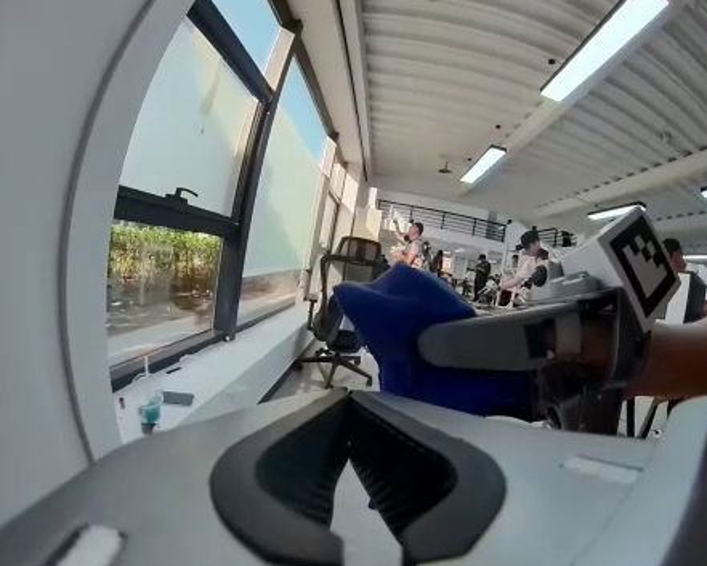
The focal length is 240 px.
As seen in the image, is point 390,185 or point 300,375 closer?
point 300,375

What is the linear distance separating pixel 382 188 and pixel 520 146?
7.916 feet

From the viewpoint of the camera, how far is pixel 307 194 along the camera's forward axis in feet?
8.16

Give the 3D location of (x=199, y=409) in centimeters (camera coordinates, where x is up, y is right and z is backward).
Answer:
(-47.0, -55.5, -73.6)

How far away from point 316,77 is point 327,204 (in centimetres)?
164.0

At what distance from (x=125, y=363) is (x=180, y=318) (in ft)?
1.24

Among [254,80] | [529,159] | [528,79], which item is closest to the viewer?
[254,80]

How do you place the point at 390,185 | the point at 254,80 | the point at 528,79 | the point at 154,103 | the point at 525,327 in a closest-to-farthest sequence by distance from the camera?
1. the point at 525,327
2. the point at 154,103
3. the point at 254,80
4. the point at 528,79
5. the point at 390,185

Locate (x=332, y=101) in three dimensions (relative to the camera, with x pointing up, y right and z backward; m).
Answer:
(1.934, -0.209, -2.192)

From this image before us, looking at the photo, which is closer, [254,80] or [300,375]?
[254,80]

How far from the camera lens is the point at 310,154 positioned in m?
2.32

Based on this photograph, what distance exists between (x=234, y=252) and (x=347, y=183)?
2.98 m

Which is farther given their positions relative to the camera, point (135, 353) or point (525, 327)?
point (135, 353)

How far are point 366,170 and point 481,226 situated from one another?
2.44 metres

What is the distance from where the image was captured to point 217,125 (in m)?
0.93

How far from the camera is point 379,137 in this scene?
329.7 centimetres

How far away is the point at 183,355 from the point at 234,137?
115.7cm

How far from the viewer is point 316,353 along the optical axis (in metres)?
2.13

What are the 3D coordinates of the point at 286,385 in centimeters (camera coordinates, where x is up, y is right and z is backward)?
(-77.8, -50.1, -171.3)

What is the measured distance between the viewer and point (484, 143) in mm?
2797

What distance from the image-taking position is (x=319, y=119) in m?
2.36

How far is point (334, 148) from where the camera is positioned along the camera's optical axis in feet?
9.41

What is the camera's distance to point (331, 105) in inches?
89.00
